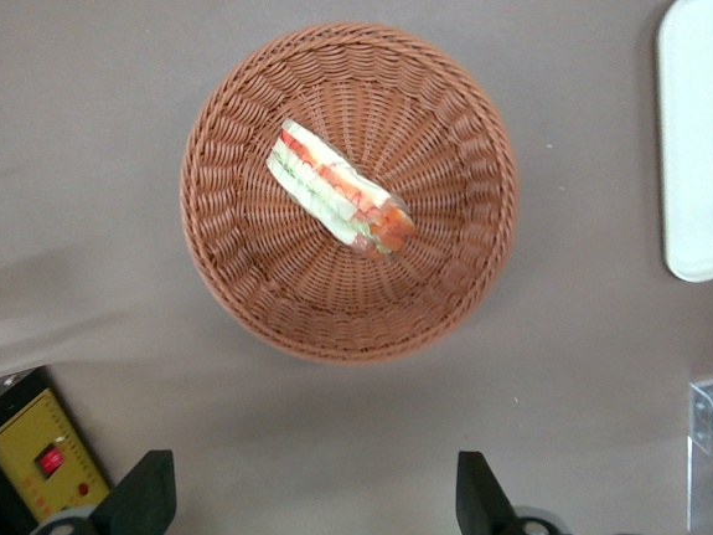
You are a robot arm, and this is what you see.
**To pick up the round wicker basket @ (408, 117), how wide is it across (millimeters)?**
Looks like 288 mm.

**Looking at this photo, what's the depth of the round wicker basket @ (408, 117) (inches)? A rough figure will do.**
Somewhere near 17 in.

